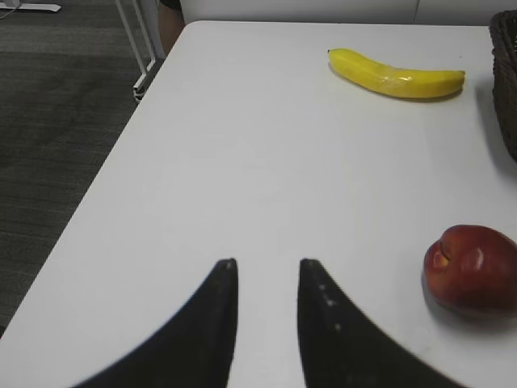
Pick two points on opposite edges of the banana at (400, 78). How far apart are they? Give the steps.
Actual size ≈ 15.8 cm
Endpoints: (329, 65), (460, 90)
Size in pixels = sqrt((460 - 329)^2 + (90 - 65)^2) = 133 px
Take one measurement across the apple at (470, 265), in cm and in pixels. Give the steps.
Actual size ≈ 6.5 cm
Endpoints: (470, 225), (470, 315)
Size in pixels = 315 - 225 = 90 px
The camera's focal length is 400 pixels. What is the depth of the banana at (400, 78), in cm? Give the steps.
Distance from the camera = focal length * actual size / size in pixels = 400 * 15.8 / 133 = 47.5 cm
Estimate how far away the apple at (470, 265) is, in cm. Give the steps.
Distance from the camera = focal length * actual size / size in pixels = 400 * 6.5 / 90 = 28.9 cm
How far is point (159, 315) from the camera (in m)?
0.342
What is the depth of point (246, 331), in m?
0.325
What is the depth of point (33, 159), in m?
1.525
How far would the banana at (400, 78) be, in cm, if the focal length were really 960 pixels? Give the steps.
Distance from the camera = focal length * actual size / size in pixels = 960 * 15.8 / 133 = 114.0 cm
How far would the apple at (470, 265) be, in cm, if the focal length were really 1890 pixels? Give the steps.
Distance from the camera = focal length * actual size / size in pixels = 1890 * 6.5 / 90 = 136.5 cm
